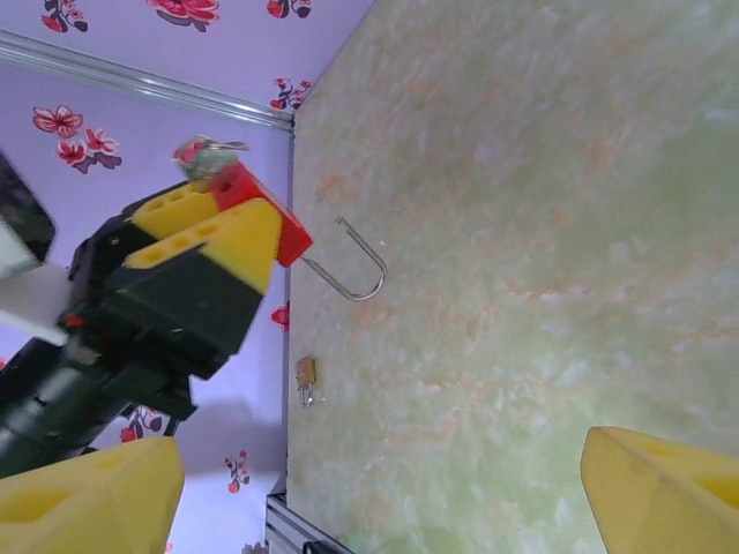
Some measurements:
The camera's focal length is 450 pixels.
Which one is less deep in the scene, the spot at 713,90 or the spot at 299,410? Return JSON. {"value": "spot at 713,90"}
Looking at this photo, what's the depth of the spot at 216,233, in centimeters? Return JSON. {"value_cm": 18.5}
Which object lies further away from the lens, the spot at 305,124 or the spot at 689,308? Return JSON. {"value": "spot at 305,124"}
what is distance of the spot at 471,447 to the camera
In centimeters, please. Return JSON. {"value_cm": 37.6}
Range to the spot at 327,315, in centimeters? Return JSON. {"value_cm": 64.9}
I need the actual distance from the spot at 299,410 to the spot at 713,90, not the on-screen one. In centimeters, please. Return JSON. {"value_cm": 63.5}
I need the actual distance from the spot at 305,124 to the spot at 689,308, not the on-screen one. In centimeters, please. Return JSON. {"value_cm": 70.8}
